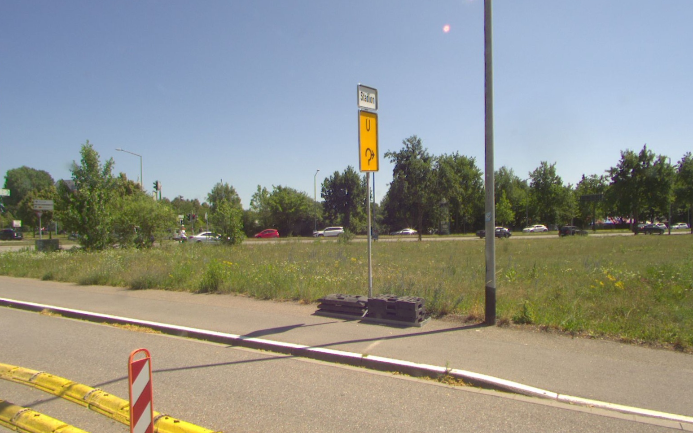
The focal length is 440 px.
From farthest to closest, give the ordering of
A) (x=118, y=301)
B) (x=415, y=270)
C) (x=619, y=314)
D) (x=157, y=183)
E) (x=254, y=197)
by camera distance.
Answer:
(x=254, y=197) > (x=157, y=183) > (x=415, y=270) > (x=118, y=301) > (x=619, y=314)

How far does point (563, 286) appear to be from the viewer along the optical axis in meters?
9.69

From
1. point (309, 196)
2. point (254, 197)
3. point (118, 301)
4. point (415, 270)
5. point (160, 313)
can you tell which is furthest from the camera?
point (309, 196)

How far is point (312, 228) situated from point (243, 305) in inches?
2624

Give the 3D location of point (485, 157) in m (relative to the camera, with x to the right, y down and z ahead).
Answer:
(2.02, -0.83, 6.45)

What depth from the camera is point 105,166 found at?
2509 cm

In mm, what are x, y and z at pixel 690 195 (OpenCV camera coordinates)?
(43818, -2526, 56736)

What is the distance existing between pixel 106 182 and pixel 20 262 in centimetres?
962

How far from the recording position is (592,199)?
80442 mm

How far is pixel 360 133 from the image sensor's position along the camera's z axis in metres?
6.60

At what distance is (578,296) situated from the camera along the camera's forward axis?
26.4 ft

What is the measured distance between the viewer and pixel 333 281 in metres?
9.79

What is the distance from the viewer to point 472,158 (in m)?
75.7

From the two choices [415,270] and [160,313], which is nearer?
[160,313]

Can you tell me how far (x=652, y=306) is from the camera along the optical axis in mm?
6819

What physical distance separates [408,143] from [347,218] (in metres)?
28.3

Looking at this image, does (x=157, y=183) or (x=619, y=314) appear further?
(x=157, y=183)

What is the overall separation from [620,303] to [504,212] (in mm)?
44548

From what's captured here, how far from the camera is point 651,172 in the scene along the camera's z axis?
5214 cm

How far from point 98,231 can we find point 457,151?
60806 mm

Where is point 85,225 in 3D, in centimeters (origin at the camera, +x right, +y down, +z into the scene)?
(-1441, 46, 2410)

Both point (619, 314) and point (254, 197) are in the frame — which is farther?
point (254, 197)

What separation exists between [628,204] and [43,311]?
59943 mm
